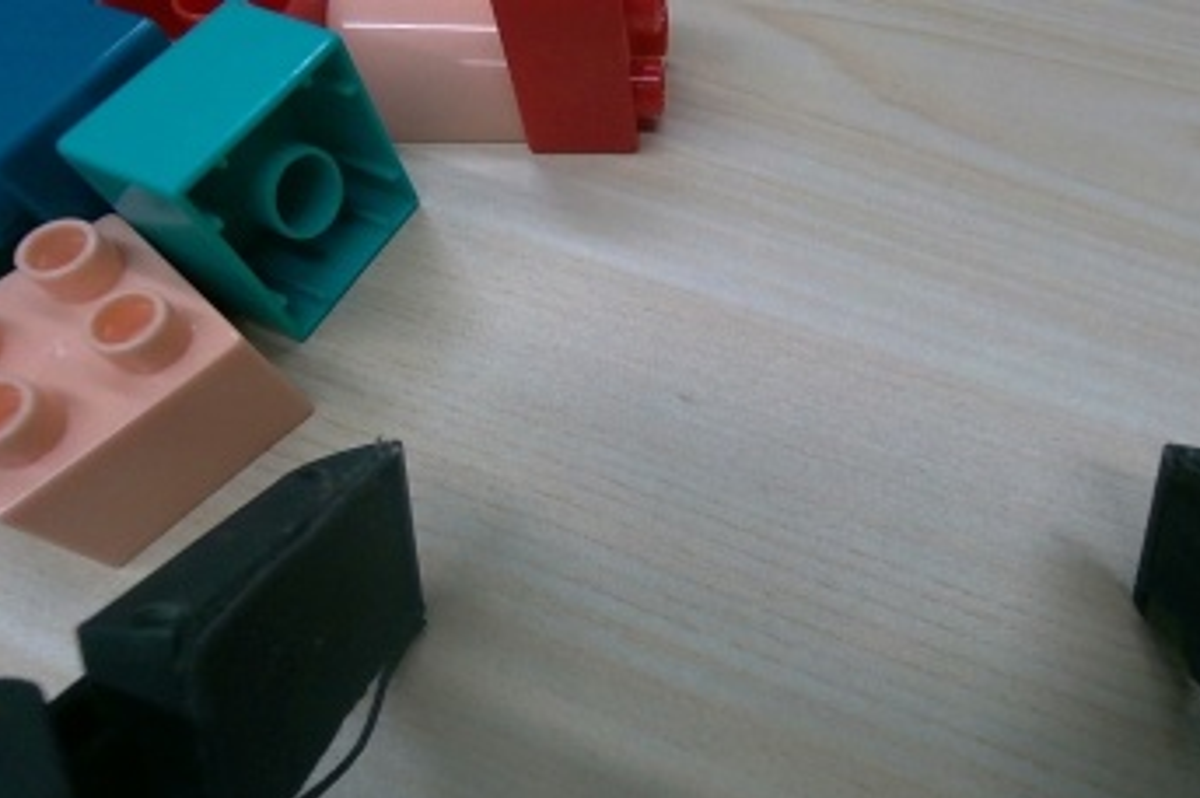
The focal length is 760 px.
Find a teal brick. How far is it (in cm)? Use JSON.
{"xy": [250, 166], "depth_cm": 10.0}
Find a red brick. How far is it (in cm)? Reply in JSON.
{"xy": [582, 71], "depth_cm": 11.9}
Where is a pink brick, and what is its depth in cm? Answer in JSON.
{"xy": [110, 411], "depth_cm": 8.9}
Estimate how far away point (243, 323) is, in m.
0.118
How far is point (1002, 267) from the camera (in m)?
0.122
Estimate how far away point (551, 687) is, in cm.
9.3
